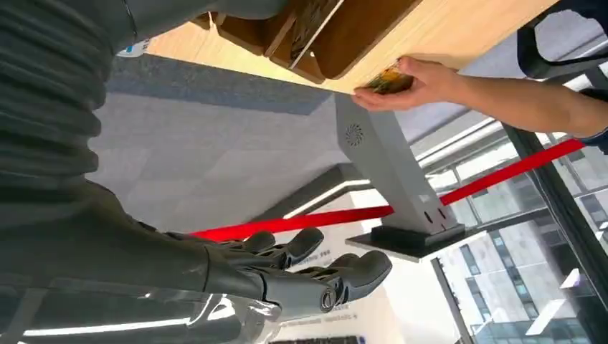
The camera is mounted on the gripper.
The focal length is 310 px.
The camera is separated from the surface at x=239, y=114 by 6.1 feet.
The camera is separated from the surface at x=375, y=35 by 0.4 feet.
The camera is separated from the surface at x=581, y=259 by 8.4 feet.
